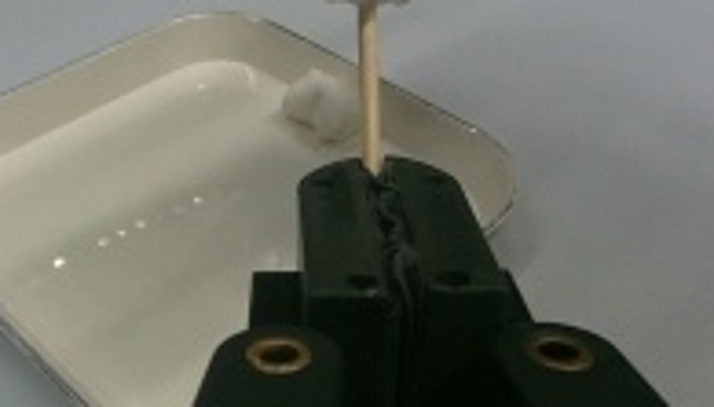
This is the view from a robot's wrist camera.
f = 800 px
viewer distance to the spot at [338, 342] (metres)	0.080
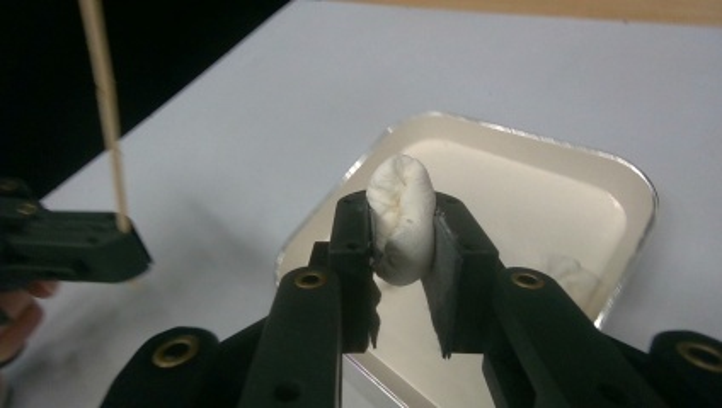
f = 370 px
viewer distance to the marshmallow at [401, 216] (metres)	0.092
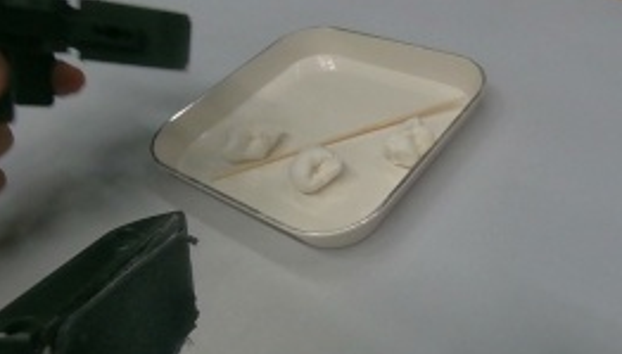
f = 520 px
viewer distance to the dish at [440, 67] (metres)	0.301
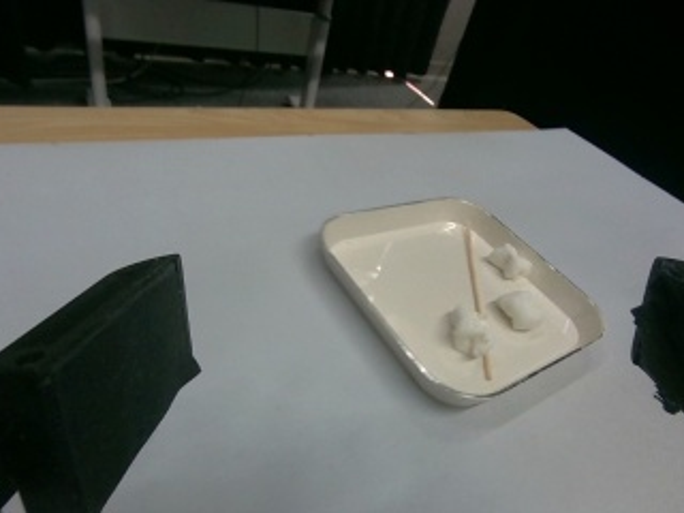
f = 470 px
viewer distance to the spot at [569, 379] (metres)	0.265
